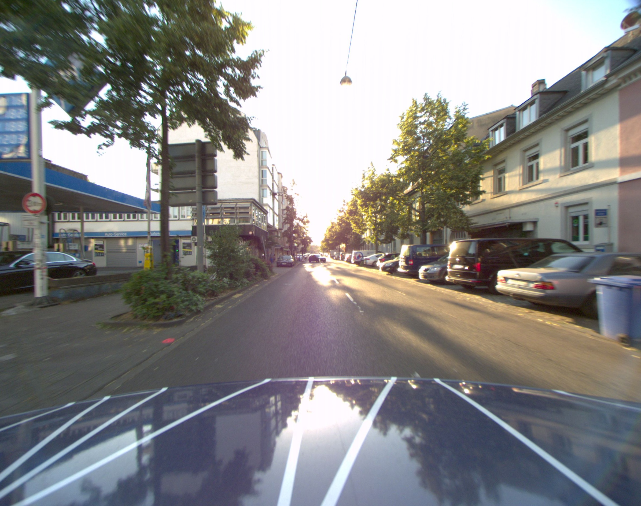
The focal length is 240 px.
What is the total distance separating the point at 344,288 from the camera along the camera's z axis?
1119cm

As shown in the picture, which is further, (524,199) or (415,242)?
(415,242)

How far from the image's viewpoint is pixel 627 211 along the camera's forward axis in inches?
395

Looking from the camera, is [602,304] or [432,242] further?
[432,242]

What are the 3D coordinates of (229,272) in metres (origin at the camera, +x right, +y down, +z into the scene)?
(-3.63, 0.77, 9.54)

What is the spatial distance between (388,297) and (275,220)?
34799mm

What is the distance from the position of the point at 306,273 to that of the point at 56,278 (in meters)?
14.3

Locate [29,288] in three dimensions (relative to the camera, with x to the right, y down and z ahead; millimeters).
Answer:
(-9961, 1222, 7938)

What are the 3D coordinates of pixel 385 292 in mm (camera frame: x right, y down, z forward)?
(2660, 1621, 10153)

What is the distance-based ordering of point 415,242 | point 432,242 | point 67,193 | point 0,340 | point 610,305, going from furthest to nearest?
point 415,242
point 432,242
point 67,193
point 0,340
point 610,305

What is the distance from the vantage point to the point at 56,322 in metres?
5.58

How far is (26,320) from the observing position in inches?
225

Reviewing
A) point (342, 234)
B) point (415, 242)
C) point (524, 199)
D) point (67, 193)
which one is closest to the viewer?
point (67, 193)

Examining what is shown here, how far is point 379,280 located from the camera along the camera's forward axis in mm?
14774

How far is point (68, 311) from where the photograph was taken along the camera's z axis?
659 centimetres

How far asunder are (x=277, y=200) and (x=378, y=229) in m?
21.0

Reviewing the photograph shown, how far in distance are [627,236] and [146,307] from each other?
54.4 ft

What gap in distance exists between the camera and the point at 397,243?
1431 inches

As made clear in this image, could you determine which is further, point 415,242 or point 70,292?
point 415,242

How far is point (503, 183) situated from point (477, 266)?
1181 centimetres

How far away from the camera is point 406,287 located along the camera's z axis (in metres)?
11.8

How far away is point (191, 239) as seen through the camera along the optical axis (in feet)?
84.6

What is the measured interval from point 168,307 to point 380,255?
76.6ft
